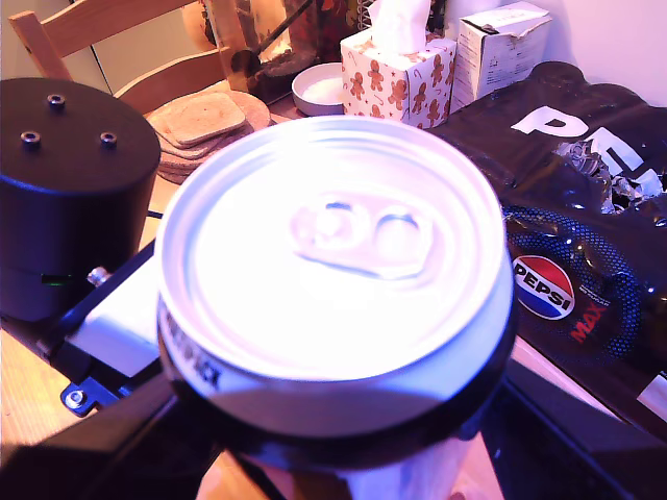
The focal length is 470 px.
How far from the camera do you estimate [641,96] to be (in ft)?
1.715

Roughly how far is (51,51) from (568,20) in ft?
2.242

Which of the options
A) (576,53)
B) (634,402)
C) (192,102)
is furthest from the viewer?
(192,102)

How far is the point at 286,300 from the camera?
0.260 ft

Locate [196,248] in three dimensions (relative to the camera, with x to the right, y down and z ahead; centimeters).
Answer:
(-2.6, -0.1, 8.6)

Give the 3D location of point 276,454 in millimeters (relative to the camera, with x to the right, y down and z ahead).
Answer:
(-10, 31, 73)

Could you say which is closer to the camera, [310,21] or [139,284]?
[139,284]

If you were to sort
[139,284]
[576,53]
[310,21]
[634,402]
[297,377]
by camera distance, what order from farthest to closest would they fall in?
1. [310,21]
2. [576,53]
3. [634,402]
4. [139,284]
5. [297,377]

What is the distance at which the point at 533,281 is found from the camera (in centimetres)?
39.8

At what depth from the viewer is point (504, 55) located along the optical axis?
563mm

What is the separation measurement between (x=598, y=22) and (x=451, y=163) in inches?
22.03

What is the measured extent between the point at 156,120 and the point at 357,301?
668 mm

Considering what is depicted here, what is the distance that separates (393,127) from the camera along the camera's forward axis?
4.01 inches

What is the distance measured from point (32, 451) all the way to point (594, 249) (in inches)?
14.88

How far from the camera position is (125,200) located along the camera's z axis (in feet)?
0.522

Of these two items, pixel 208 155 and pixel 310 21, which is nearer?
pixel 208 155

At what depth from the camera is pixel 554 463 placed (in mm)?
86

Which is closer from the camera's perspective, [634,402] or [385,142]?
[385,142]

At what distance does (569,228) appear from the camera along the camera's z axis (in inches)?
14.62

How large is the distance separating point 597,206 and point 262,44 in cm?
58.2

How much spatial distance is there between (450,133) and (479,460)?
0.298m

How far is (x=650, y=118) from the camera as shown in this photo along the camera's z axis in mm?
464

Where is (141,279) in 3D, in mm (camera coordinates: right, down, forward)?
(-55, 8, 131)
